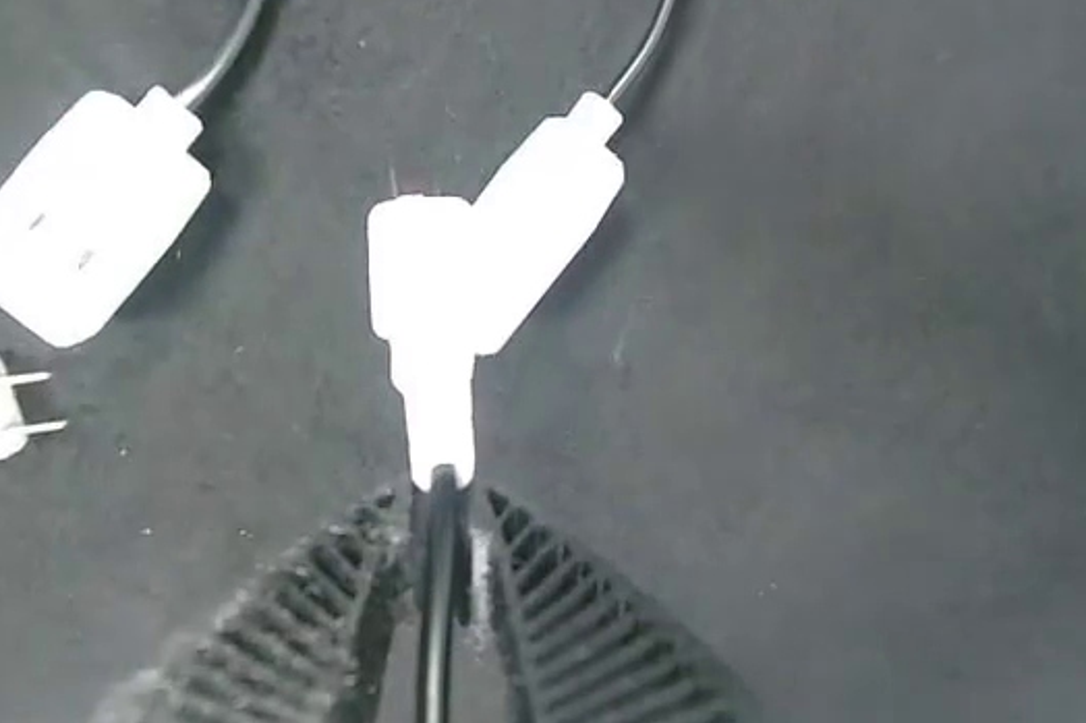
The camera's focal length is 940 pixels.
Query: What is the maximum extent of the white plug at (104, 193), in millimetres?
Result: Best guess, 59 mm.
